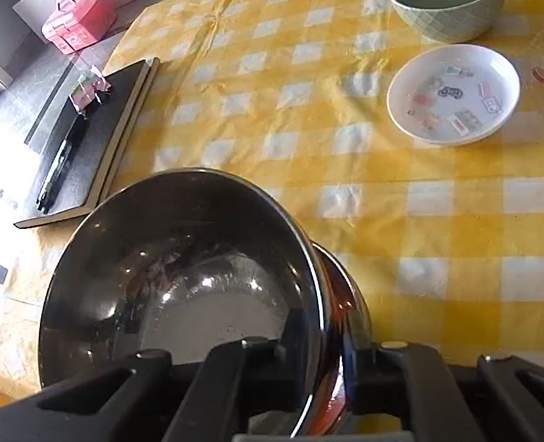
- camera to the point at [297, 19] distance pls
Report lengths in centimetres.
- 46.9 centimeters
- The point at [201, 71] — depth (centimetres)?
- 50.0 centimeters
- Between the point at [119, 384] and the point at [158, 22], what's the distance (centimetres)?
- 64.5 centimeters
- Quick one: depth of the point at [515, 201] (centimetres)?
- 26.4 centimeters
